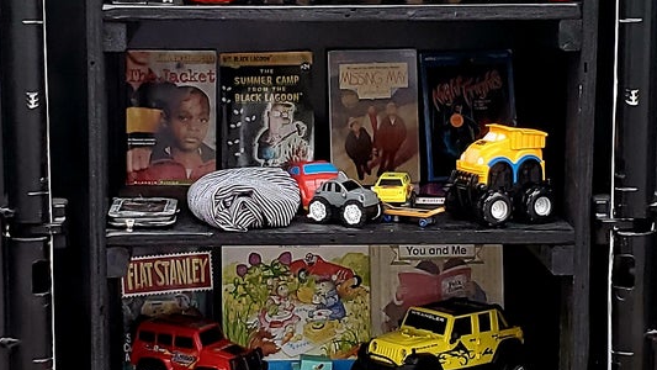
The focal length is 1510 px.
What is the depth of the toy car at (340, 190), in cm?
285.0
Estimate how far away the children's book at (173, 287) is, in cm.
333.2
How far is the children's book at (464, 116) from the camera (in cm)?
327.9
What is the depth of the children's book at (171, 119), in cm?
324.2
